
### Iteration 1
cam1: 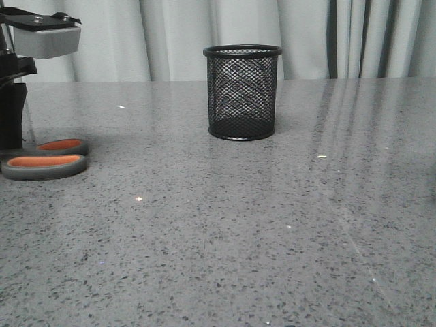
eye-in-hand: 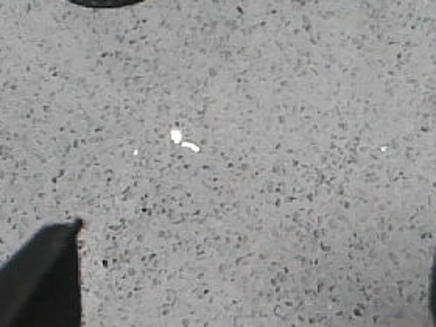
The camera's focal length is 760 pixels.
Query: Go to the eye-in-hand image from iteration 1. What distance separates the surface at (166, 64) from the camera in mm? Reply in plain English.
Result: Seen from the camera, the surface at (166, 64) lies at a depth of 323 mm.

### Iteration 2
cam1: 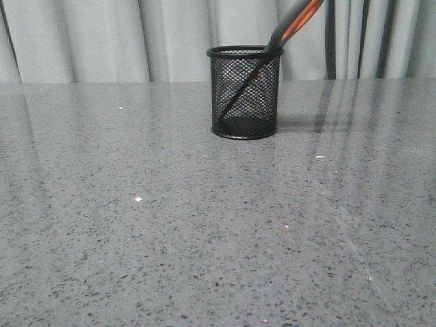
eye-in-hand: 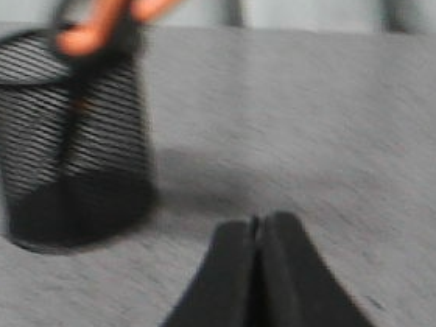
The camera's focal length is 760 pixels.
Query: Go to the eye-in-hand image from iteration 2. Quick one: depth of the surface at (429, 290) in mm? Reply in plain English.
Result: As far as I can tell, the surface at (429, 290) is 341 mm from the camera.
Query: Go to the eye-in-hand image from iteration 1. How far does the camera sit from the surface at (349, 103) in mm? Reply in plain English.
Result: Looking through the camera, the surface at (349, 103) is about 303 mm away.
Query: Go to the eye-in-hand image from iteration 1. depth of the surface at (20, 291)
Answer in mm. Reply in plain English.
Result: Seen from the camera, the surface at (20, 291) lies at a depth of 95 mm.
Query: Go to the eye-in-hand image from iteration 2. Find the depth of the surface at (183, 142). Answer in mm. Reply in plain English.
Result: The picture puts the surface at (183, 142) at a depth of 495 mm.
